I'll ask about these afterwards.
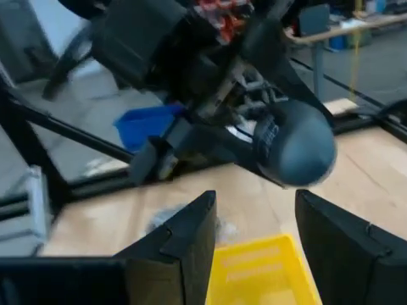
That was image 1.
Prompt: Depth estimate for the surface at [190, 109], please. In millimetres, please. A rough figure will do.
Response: 196

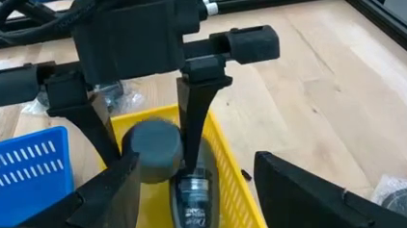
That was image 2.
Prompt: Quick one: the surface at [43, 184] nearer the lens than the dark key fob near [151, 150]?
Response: no

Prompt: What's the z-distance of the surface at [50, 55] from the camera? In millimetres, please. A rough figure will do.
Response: 490

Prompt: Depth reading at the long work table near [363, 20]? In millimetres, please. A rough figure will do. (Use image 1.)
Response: 1963

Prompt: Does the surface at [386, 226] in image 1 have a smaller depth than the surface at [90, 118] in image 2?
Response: no

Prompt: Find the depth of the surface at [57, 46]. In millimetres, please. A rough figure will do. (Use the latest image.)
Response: 507

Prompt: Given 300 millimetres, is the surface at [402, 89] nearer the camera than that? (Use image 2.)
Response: no

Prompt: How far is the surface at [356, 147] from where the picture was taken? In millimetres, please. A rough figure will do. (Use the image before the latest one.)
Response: 539

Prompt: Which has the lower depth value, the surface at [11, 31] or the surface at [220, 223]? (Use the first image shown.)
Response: surface at [220, 223]

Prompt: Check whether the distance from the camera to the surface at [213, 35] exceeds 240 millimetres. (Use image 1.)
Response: no

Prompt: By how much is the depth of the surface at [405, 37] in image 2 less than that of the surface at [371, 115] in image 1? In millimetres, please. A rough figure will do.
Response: 118

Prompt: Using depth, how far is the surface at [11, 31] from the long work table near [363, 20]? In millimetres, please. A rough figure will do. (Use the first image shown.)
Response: 4814

